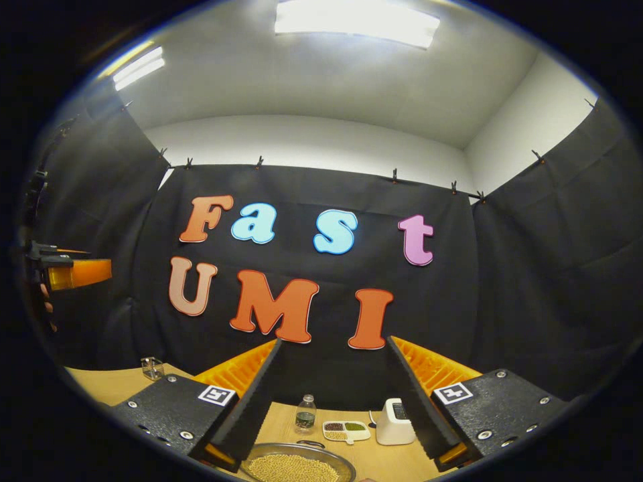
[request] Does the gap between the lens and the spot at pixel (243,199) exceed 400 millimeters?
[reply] yes
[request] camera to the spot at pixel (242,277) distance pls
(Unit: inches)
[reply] 32.4 inches
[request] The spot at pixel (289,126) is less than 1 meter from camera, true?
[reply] no
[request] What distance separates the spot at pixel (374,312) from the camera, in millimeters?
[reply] 753 millimeters
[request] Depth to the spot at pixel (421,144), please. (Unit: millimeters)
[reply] 1974 millimeters
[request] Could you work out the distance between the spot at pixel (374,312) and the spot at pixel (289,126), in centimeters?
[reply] 217.6 centimeters
